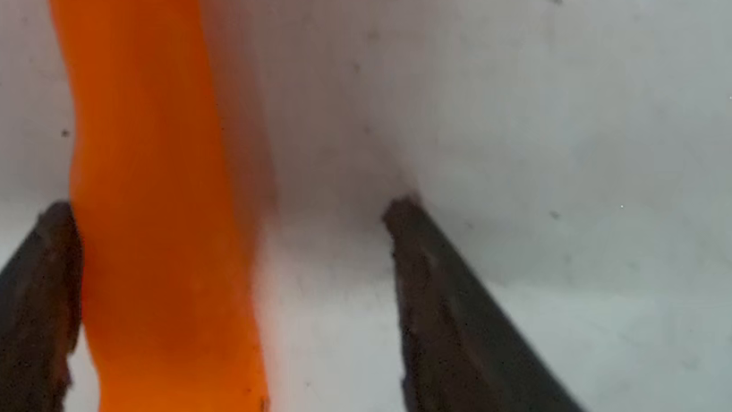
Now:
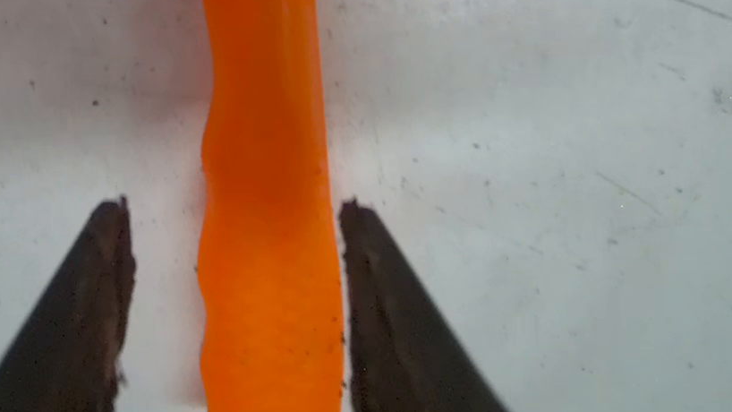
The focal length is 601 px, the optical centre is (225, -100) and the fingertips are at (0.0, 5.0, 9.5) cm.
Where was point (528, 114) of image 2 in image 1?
[631, 179]
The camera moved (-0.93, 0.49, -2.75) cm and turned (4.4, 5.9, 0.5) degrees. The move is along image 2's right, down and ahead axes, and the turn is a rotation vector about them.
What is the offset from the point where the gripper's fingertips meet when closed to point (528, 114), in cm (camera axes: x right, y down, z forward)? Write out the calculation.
Match in image 1: (631, 179)
Lens distortion: small
Without the rotation = (631, 179) rotated by (-4.4, -5.9, -0.5) degrees = (562, 214)
Disparity in y = 214 − 114 = 100 px
Pixels from centre = 214 − (-100) = 314 px
Depth = (focal length × move down − pixels from centre × move ahead) ÷ disparity = (601 × 0.49 − 314 × (-2.75)) ÷ 100 = (294.49 − (-863.5)) ÷ 100 = 1157.99 ÷ 100 = 11.6 cm
Right of the camera ≈ 5.9 cm
Down from the camera ≈ 3.9 cm
From the fingertips = (right, down, depth) − fingertips = (5.9, 3.9, 11.6) − (0.0, 5.0, 9.5) = (5.9, -1.1, 2.1) cm
Is that point where the fingertips would close? no
